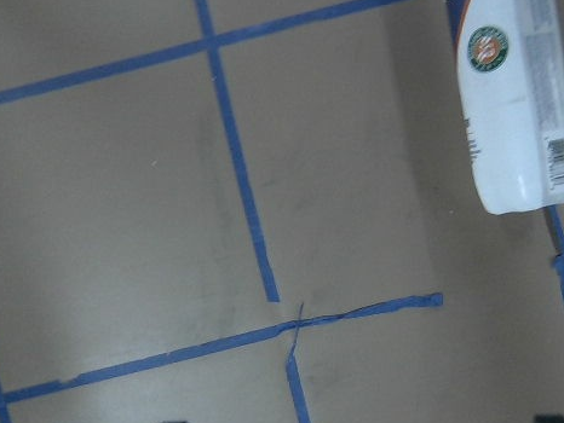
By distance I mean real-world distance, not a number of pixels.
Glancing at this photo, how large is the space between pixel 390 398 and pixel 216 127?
0.270 m

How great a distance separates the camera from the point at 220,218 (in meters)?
0.468

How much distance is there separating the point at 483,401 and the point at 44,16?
48.2 centimetres

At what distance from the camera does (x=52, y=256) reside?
47.5 cm

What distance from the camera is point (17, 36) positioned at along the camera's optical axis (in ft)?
1.535

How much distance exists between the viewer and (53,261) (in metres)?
0.476

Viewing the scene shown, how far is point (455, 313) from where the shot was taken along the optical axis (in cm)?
46.4

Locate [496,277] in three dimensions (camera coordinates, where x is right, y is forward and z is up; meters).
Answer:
(0.180, 0.461, -0.055)

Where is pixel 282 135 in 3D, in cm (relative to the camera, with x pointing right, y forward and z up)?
(0.1, 46.2, 6.2)

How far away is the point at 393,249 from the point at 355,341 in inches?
3.32

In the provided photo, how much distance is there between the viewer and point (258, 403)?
0.476 m

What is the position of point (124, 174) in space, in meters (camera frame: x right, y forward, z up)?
(-0.129, 0.469, 0.030)

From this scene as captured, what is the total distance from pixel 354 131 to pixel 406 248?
106 millimetres

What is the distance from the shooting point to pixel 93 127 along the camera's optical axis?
1.537 feet

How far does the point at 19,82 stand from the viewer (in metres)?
0.470

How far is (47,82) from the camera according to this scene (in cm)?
46.9

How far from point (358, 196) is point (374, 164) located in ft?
0.095

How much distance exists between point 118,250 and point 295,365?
176mm
